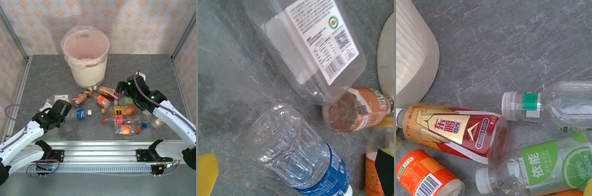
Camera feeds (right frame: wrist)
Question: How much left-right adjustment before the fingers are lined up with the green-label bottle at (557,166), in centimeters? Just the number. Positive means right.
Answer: 8.7

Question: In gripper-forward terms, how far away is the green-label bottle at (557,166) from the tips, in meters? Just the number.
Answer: 0.112

